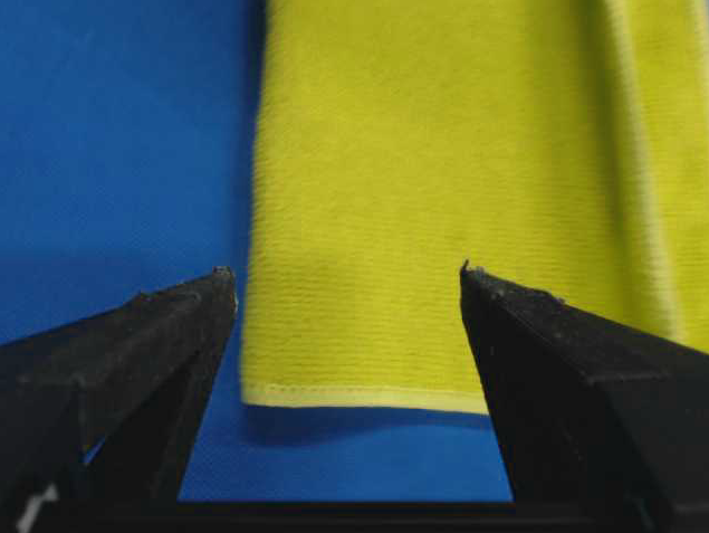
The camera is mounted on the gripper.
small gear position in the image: not in this picture
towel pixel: column 444, row 188
